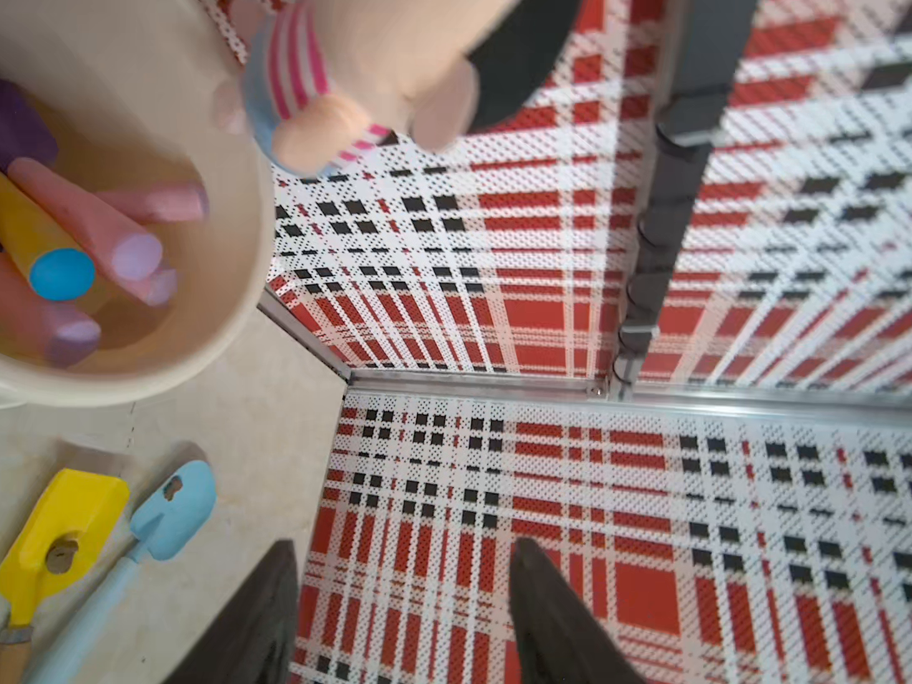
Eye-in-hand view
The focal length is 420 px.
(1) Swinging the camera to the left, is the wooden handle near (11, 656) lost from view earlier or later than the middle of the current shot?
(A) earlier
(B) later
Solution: B
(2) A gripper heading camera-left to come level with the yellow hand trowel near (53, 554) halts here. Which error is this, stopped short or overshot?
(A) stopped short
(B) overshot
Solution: A
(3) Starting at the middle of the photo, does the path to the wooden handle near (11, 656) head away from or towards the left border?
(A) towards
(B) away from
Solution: A
